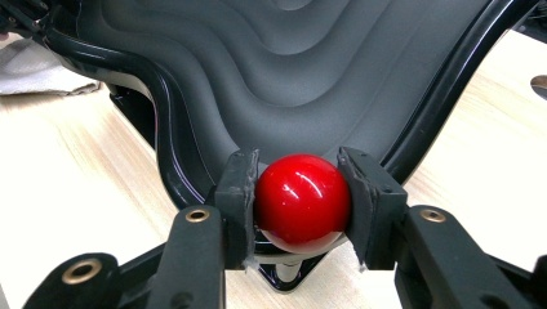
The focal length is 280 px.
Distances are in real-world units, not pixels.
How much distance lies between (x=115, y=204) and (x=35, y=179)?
84 millimetres

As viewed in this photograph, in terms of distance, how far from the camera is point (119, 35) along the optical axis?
207mm

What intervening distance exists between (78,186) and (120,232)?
0.218 feet

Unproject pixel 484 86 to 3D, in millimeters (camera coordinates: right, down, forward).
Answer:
(242, -77, 318)

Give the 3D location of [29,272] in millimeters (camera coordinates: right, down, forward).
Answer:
(-183, 89, 209)

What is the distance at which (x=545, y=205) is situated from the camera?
23.8cm

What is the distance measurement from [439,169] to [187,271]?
266 mm

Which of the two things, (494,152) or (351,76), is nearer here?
(351,76)

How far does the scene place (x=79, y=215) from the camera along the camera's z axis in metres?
0.234

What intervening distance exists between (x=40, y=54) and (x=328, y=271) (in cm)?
42.0

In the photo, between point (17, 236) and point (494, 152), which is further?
point (494, 152)

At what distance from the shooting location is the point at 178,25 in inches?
7.86

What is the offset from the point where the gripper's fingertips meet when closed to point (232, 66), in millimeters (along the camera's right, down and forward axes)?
(-35, -65, 73)

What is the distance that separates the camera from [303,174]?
3.30 inches

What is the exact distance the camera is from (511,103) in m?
0.304

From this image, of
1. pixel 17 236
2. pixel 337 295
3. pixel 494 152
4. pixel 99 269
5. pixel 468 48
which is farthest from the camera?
pixel 494 152

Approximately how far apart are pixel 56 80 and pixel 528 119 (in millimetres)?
524

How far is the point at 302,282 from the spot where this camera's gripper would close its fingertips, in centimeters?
12.7

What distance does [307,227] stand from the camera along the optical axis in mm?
80

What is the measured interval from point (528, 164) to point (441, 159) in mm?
79

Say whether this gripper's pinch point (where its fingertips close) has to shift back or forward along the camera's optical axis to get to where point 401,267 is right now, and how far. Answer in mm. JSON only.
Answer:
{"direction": "back", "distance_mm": 42}

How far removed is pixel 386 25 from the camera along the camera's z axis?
0.155 meters

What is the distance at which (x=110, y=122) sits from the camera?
0.290 metres

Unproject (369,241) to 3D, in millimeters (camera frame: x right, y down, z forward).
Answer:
(26, 23, 75)

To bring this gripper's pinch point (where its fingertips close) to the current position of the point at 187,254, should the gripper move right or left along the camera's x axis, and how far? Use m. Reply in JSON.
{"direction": "left", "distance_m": 0.026}

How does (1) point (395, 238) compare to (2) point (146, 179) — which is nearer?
(1) point (395, 238)

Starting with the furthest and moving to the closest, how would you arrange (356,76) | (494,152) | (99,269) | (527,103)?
(527,103), (494,152), (356,76), (99,269)
